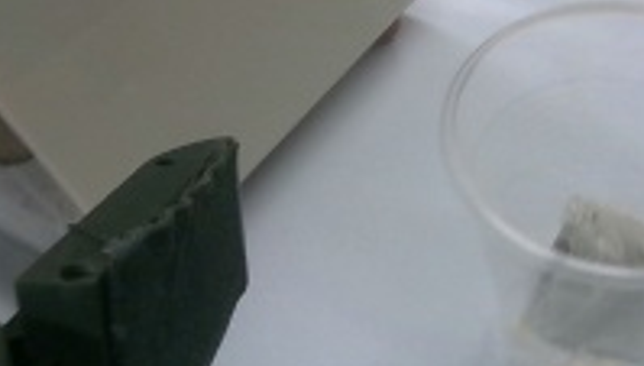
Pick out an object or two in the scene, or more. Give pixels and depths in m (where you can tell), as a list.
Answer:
- clear plastic cup (626, 208)
- teabag (597, 280): 0.129 m

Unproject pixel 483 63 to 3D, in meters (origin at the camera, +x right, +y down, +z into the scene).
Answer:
(0.036, -0.026, 0.150)

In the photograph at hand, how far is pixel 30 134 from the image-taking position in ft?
0.544

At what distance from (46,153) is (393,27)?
16.1cm

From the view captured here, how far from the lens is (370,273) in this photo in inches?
9.05

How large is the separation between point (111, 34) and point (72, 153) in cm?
3.0

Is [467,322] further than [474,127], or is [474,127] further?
[467,322]

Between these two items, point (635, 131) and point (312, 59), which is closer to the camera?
point (635, 131)

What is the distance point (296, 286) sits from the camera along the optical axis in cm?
23.3

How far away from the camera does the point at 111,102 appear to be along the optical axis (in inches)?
7.07

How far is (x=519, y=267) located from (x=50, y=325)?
9.9 centimetres

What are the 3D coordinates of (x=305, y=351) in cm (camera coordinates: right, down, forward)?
(-0.4, 5.0, 22.0)

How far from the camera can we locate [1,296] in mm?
255

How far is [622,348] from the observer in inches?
7.00

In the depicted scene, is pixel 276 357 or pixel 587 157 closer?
pixel 587 157

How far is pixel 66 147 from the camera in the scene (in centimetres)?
17.5

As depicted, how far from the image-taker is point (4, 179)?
215mm

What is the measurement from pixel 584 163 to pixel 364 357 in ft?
0.287
